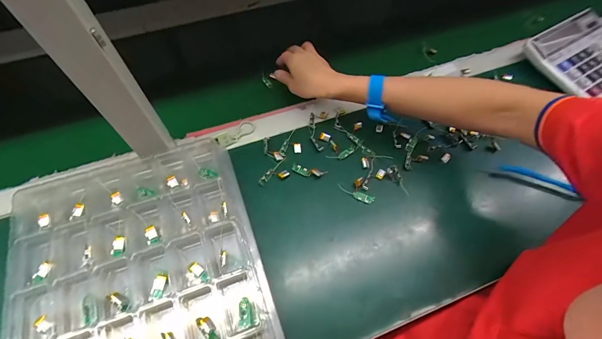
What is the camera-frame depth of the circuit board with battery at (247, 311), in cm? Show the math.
Opposite edges: (245, 297), (245, 328)
Real size parallel to the image plane ~ 3.3 cm
Apparent size = 328 - 297 = 31 px
Focal length ~ 290 px
Distance from the camera = focal length * real size / apparent size = 290 * 3.3 / 31 = 30.9 cm
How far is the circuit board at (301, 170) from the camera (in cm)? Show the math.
Opposite edges: (292, 166), (310, 175)
Real size parallel to the image plane ~ 3.0 cm
Apparent size = sqrt((310 - 292)**2 + (175 - 166)**2) = 20 px
Distance from the camera = focal length * real size / apparent size = 290 * 3.0 / 20 = 43.5 cm
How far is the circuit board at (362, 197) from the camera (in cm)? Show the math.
Opposite edges: (353, 193), (373, 201)
Real size parallel to the image plane ~ 3.1 cm
Apparent size = sqrt((373 - 353)**2 + (201 - 193)**2) = 22 px
Distance from the camera = focal length * real size / apparent size = 290 * 3.1 / 22 = 40.9 cm
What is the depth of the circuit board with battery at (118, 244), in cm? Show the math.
Opposite edges: (120, 235), (116, 256)
Real size parallel to the image plane ~ 2.4 cm
Apparent size = sqrt((120 - 116)**2 + (256 - 235)**2) = 21 px
Distance from the camera = focal length * real size / apparent size = 290 * 2.4 / 21 = 33.1 cm
